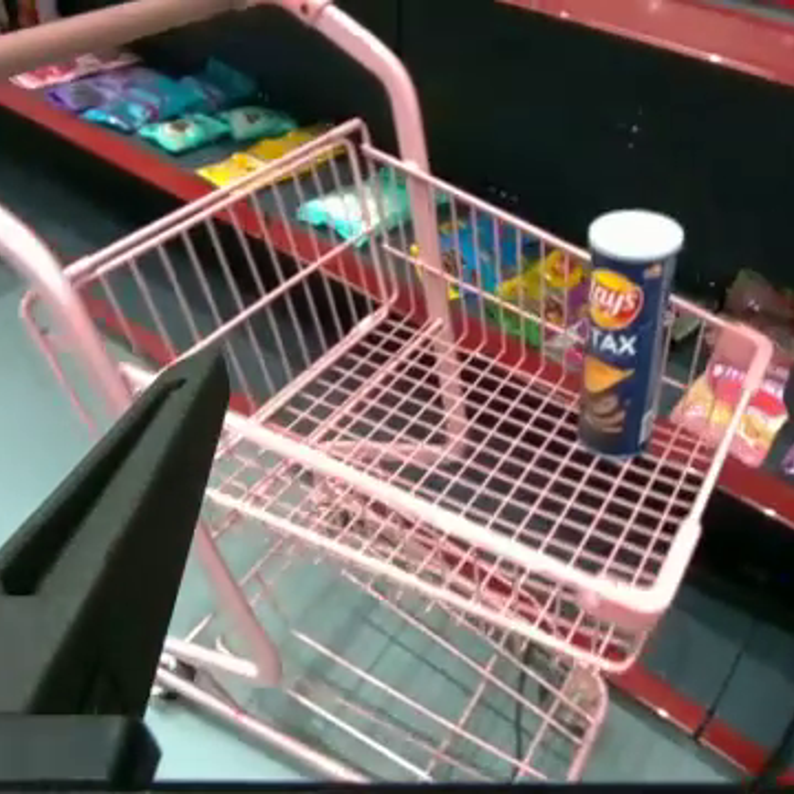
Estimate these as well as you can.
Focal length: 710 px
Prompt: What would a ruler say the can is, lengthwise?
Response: 212 mm

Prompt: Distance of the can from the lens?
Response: 549 mm

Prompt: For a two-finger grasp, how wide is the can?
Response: 57 mm

